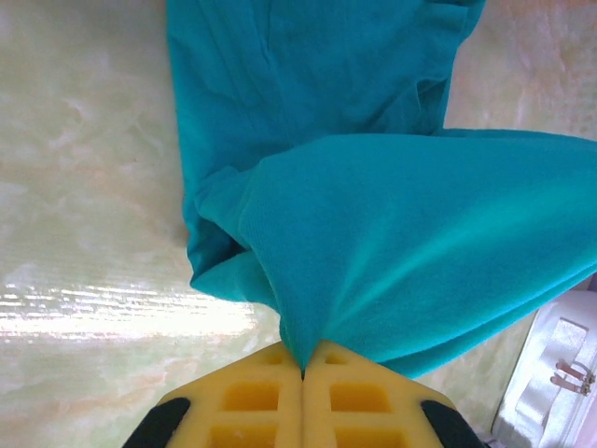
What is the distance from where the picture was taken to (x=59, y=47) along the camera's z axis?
0.511 ft

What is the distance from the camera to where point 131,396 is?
21.9 cm

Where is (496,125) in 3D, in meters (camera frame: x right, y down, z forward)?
(0.186, -0.092, 0.341)

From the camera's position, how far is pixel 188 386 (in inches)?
2.68

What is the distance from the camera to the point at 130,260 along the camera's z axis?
0.20m

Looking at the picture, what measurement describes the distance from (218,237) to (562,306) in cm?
51.5

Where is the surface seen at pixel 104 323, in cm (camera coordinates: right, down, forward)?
(-10.6, 5.5, 19.9)

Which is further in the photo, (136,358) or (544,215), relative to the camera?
(136,358)

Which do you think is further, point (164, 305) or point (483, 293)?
point (164, 305)

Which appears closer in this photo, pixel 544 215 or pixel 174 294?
pixel 544 215

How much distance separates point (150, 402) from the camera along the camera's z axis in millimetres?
228

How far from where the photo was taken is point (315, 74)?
0.22m

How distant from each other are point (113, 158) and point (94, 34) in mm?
55

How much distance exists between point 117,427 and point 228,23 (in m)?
0.24

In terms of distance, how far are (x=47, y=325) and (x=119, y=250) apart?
5.0cm

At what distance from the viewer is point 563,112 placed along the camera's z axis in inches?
15.82

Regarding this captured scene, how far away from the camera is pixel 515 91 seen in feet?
1.12
